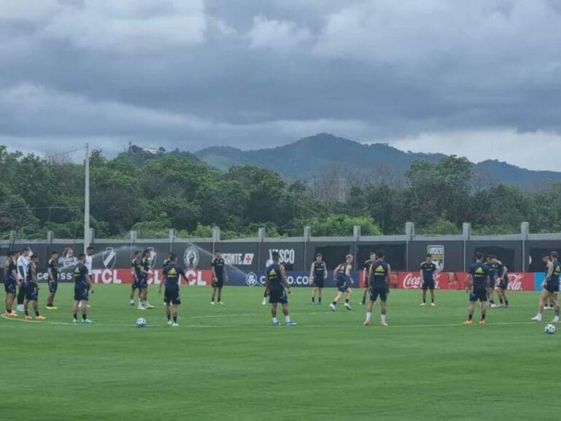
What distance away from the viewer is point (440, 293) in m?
55.6

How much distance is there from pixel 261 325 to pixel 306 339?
5.73 meters

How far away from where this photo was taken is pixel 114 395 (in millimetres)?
15955

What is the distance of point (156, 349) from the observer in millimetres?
23063

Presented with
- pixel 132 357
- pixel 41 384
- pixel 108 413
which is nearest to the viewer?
pixel 108 413

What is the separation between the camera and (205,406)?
14.9 meters

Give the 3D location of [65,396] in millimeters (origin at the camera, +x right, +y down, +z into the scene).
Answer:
(-3145, 2719, 15779)

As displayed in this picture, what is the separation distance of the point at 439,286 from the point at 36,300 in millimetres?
34445

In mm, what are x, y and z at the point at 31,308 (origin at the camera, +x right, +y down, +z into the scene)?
(-9278, 3646, 40260)

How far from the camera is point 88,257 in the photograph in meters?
40.2

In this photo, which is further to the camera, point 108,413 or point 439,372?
point 439,372

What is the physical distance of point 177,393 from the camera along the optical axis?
16.1m

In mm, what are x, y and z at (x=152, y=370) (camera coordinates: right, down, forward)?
(-2263, 2832, 19144)

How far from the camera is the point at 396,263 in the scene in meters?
67.7

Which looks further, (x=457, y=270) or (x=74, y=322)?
(x=457, y=270)

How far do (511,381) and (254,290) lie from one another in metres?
46.2

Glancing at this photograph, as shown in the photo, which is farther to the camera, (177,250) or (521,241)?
(177,250)

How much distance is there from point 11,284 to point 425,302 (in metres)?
17.6

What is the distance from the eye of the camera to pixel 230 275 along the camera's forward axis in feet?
243

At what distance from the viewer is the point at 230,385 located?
1701cm

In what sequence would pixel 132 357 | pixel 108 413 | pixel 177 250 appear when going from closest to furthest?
1. pixel 108 413
2. pixel 132 357
3. pixel 177 250

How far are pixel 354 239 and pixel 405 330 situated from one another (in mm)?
42306

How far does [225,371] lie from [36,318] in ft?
54.3
